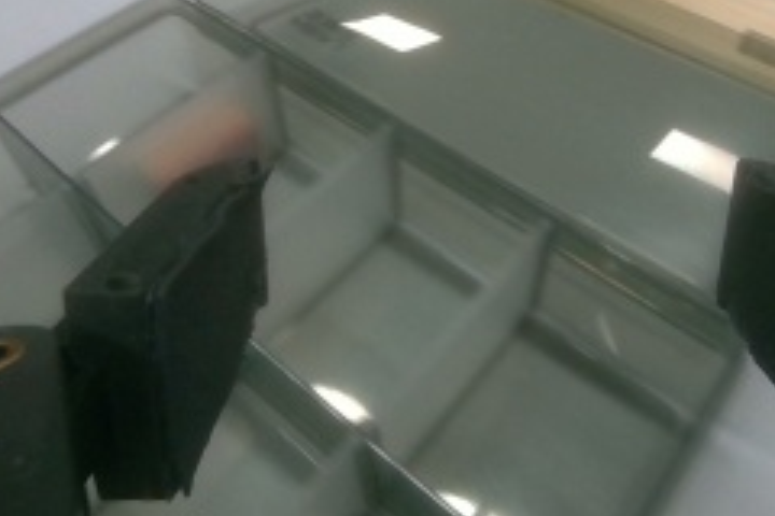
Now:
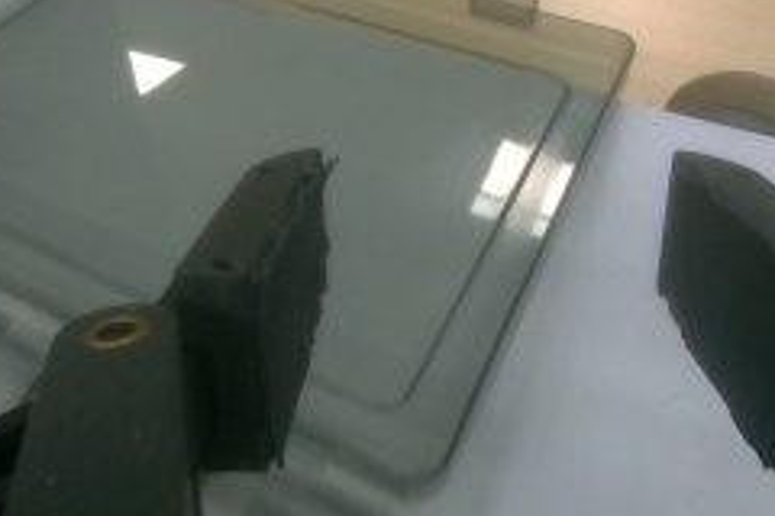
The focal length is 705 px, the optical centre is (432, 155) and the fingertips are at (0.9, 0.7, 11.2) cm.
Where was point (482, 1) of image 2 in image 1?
[754, 43]
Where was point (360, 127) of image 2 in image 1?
[644, 113]
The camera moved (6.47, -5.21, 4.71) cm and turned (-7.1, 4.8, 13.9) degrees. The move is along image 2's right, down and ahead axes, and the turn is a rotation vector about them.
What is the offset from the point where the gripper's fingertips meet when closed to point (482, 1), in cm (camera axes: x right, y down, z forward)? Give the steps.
Match in image 1: (754, 43)
Lens distortion: small
Corrected for the turn = (754, 43) rotated by (7.1, -4.8, -13.9) degrees = (649, -111)
Parallax in x = 649 − 482 = 167 px
Pixels from centre = 649 − 432 = 217 px
Depth = (focal length × move right − pixels from centre × move ahead) / parallax = (705 × 6.47 − 217 × 4.71) / 167 = (4561.35 − 1022.07) / 167 = 3539.28 / 167 = 21.2 cm
Right of the camera = (x − centre x) × depth / focal length = (482 − 432) × 21.2 / 705 = 1.5 cm
Down from the camera = (y − centre y) × depth / focal length = (1 − 155) × 21.2 / 705 = -4.6 cm
Offset = (right, down, depth) − fingertips = (1.5, -4.6, 21.2) − (0.9, 0.7, 11.2) = (0.6, -5.3, 10.0) cm
Between the fingers? no
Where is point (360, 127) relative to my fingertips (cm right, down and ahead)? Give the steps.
Match in image 1: (644, 113)
Lens distortion: small
Corrected for the turn = (644, 113) rotated by (7.1, -4.8, -13.9) degrees = (558, -16)
Parallax in x = 558 − 360 = 198 px
Pixels from centre = 558 − 432 = 126 px
Depth = (focal length × move right − pixels from centre × move ahead) / parallax = (705 × 6.47 − 126 × 4.71) / 198 = (4561.35 − 593.46) / 198 = 3967.89 / 198 = 20.0 cm
Right of the camera = (x − centre x) × depth / focal length = (360 − 432) × 20.0 / 705 = -2.0 cm
Down from the camera = (y − centre y) × depth / focal length = (127 − 155) × 20.0 / 705 = -0.8 cm
Offset = (right, down, depth) − fingertips = (-2.0, -0.8, 20.0) − (0.9, 0.7, 11.2) = (-2.9, -1.5, 8.8) cm
Between the fingers? no
